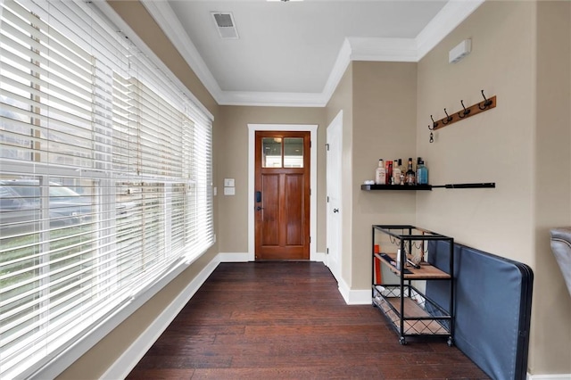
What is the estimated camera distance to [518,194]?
1.44 metres

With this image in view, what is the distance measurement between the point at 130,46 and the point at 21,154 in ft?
3.25

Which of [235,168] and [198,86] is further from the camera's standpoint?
[235,168]

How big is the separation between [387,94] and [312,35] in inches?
37.3

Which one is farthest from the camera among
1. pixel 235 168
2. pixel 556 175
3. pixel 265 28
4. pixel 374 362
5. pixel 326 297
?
pixel 235 168

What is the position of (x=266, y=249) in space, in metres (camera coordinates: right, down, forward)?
(-0.31, 0.97, 3.89)

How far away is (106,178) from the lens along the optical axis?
4.46ft

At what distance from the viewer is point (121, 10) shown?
146 cm

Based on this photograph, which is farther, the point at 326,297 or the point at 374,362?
the point at 326,297

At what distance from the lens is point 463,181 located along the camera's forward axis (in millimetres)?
1873

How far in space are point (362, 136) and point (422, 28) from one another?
110 cm

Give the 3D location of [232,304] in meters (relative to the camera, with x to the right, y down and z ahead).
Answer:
(-0.54, 1.17, 2.45)

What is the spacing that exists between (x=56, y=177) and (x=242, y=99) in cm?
303

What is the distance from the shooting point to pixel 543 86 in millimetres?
1356

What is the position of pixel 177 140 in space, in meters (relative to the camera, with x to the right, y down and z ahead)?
(-1.05, -0.48, 2.32)

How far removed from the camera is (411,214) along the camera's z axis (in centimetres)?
249

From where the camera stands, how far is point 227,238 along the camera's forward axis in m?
3.85

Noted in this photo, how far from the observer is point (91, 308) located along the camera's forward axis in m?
1.27

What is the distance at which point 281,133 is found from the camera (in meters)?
3.86

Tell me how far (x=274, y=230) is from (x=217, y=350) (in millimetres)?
2208

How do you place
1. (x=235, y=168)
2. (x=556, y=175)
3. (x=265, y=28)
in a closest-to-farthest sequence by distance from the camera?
(x=556, y=175) < (x=265, y=28) < (x=235, y=168)

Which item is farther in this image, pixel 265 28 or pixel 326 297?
pixel 326 297

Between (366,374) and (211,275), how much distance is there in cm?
229
